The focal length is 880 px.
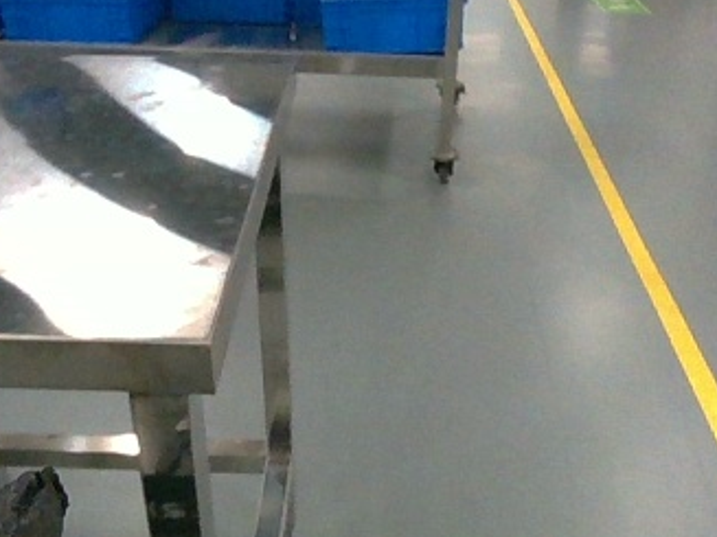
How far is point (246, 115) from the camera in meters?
0.895

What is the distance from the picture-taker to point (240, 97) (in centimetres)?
95.0

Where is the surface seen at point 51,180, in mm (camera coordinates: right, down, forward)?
(-255, -73, 730)

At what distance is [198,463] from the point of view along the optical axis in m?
0.571

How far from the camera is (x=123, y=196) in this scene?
703 millimetres

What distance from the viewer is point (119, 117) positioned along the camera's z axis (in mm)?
883

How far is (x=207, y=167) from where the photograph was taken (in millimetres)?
761

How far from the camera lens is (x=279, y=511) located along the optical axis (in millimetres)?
1210

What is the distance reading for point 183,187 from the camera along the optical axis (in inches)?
28.50

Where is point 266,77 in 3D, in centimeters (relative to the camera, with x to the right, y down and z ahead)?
(-10.5, -21.6, 100.8)

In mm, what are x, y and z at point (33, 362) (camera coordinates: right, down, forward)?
(-193, 56, 518)

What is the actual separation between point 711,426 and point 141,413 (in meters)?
1.479

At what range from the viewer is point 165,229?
0.652 m

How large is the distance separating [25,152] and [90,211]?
0.159 m
